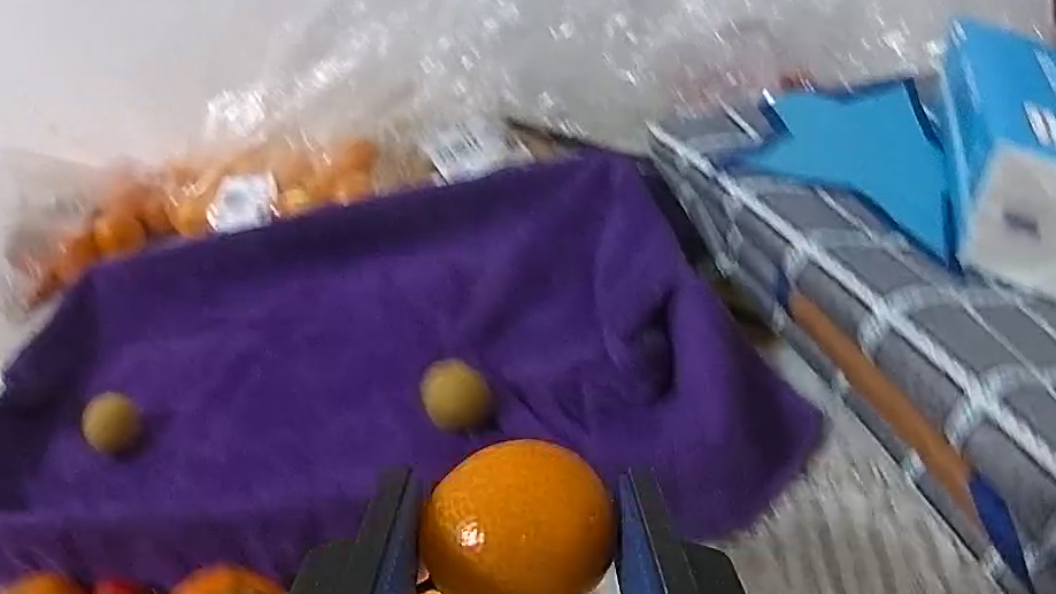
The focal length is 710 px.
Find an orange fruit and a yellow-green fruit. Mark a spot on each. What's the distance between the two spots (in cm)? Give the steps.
Orange fruit: at (514, 544), depth ≈ 10.4 cm
Yellow-green fruit: at (456, 399), depth ≈ 24.5 cm
Offset across the image ≈ 2.1 cm
Depth offset = 24.5 - 10.4 = 14.1 cm
Total distance = sqrt(offset across the image^2 + depth offset^2) = sqrt(2.1^2 + 14.1^2) = 14.3 cm
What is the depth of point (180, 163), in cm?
49.2
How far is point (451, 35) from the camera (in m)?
0.438
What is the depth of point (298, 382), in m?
0.300
